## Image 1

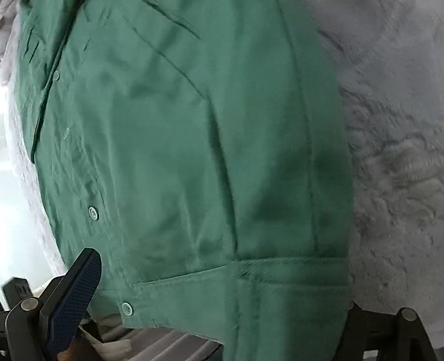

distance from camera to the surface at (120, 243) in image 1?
20.8 centimeters
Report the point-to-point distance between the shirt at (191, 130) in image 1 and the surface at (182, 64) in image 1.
3.6 centimeters
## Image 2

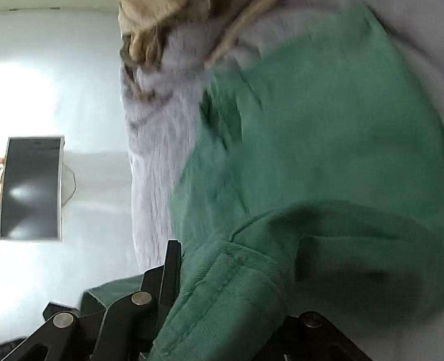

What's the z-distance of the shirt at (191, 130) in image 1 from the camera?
12.6 centimeters
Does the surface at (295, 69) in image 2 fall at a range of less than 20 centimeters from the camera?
no
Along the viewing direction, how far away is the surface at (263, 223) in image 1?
9.6 centimeters
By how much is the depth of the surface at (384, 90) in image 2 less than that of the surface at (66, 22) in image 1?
4.5 centimeters
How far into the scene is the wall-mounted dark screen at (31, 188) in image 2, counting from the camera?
126.4 centimeters
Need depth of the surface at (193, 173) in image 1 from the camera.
13.1 centimeters
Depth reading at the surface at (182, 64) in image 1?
12.1 centimeters
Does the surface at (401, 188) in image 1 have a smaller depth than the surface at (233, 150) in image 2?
yes
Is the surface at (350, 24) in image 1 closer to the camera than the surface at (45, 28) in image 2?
yes
